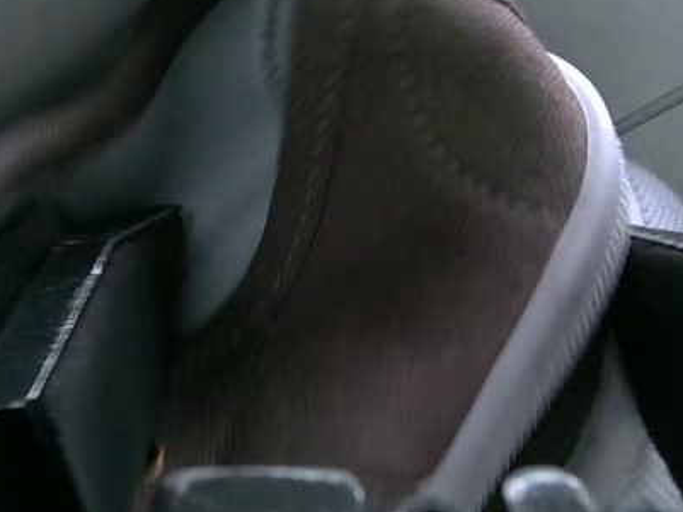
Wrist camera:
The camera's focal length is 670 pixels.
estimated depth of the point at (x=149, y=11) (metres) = 0.085
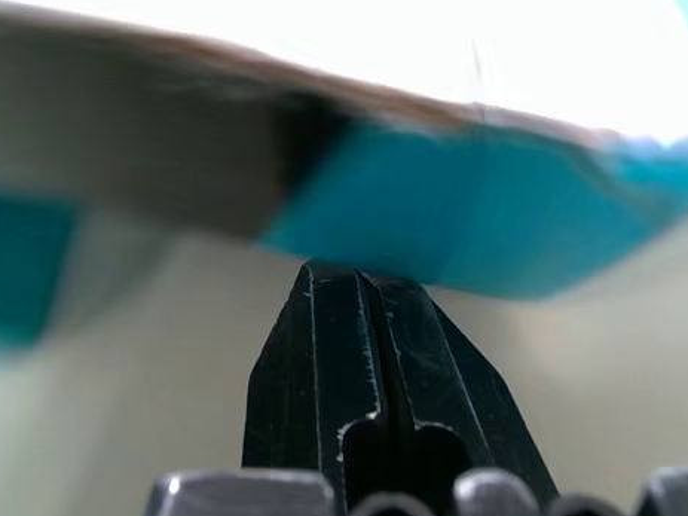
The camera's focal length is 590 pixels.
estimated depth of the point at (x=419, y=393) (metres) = 0.063
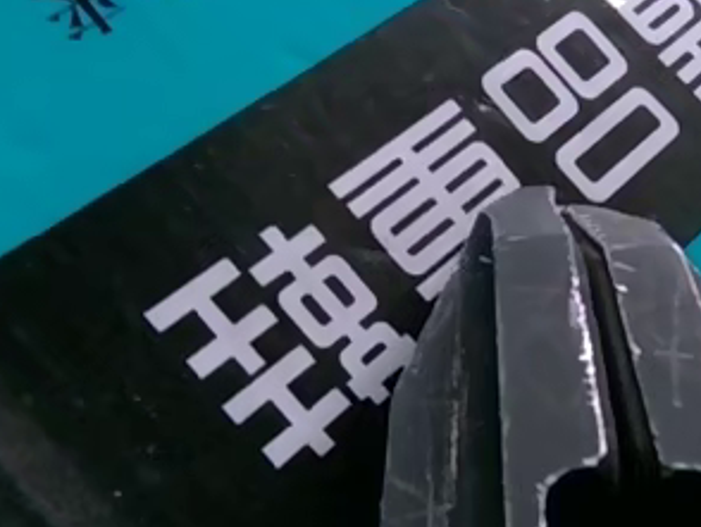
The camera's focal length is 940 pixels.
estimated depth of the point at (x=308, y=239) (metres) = 0.099
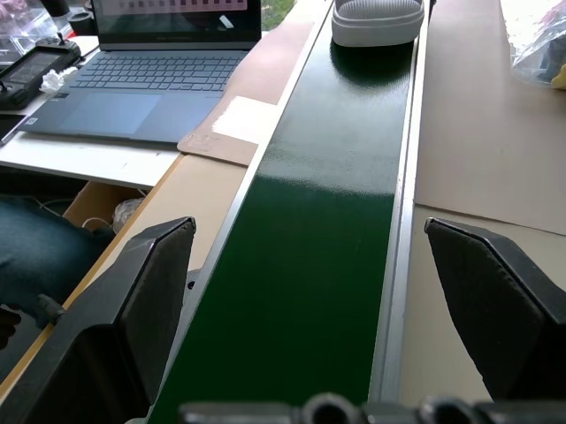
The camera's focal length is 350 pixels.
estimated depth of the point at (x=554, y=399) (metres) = 0.060
